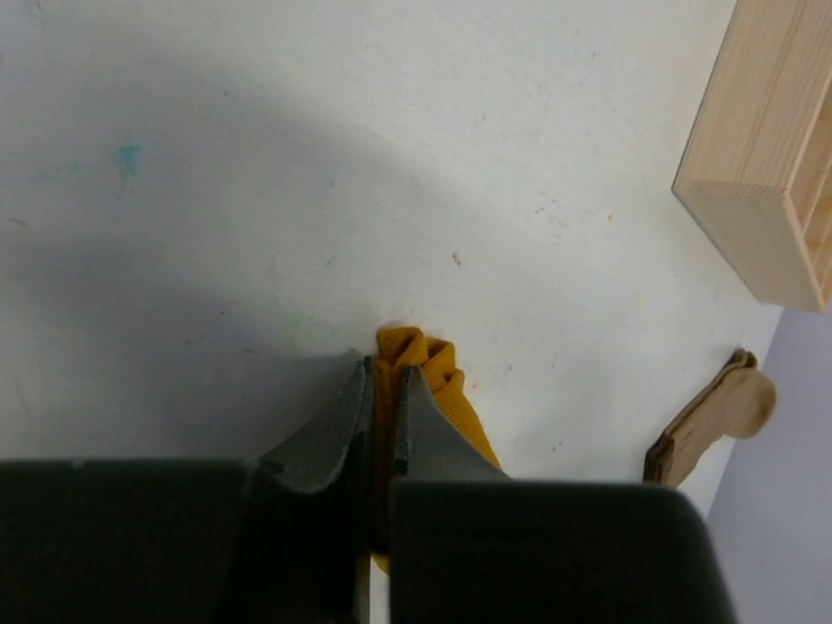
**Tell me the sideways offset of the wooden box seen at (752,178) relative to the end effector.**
My estimate is 175mm to the right.

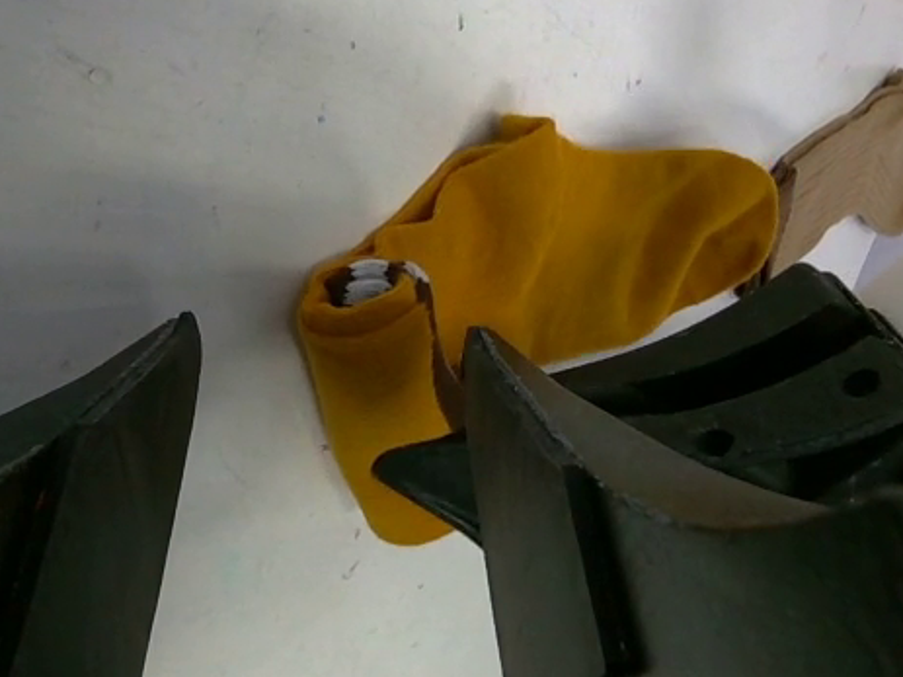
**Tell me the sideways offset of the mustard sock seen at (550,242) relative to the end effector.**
My estimate is 63mm to the right.

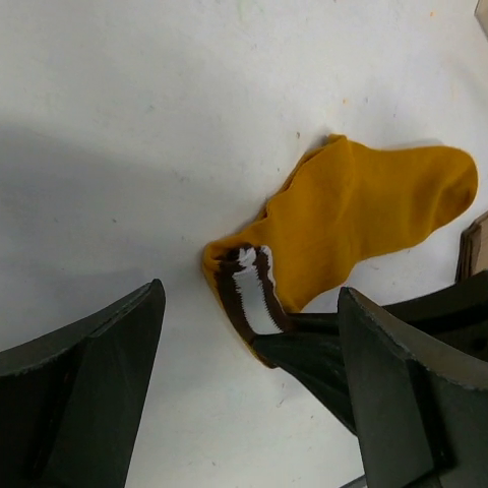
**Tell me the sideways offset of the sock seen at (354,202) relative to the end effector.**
My estimate is 62mm to the right.

